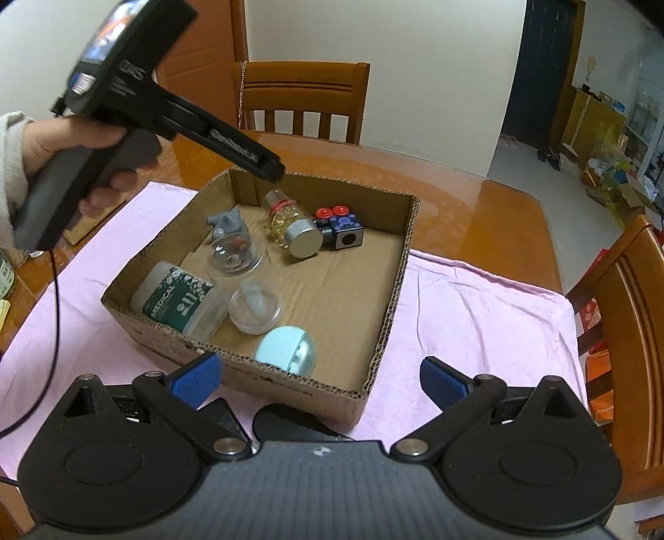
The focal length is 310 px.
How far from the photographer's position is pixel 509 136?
2.534m

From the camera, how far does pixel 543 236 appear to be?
0.406 meters

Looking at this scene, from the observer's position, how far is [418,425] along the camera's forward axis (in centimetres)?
24.0

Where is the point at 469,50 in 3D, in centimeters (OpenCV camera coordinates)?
(83.5, -134.2, 123.1)

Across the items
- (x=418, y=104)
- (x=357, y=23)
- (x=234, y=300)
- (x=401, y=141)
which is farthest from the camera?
(x=401, y=141)

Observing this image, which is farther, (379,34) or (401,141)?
(401,141)

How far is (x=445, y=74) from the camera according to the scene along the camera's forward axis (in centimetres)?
141.1

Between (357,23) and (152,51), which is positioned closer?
(152,51)

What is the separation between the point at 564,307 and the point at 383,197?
27.7cm

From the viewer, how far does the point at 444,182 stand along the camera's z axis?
486 millimetres

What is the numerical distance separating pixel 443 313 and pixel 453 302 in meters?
0.022

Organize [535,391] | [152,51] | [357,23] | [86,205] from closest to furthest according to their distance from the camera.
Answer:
[535,391]
[152,51]
[86,205]
[357,23]

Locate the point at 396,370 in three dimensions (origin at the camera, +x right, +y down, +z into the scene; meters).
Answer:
(0.069, 0.079, 0.276)

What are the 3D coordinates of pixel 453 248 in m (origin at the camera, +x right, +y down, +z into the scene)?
(0.174, -0.049, 0.382)

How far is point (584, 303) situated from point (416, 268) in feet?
1.115

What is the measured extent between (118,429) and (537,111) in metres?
3.877

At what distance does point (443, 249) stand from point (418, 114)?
5.689 feet

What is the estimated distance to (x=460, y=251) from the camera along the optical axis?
378mm

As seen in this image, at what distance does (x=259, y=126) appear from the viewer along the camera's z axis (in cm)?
221.3

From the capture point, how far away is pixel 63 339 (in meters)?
0.283

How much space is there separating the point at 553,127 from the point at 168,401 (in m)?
3.885

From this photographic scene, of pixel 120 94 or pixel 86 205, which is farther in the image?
pixel 86 205

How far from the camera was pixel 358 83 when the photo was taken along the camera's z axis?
0.663 metres
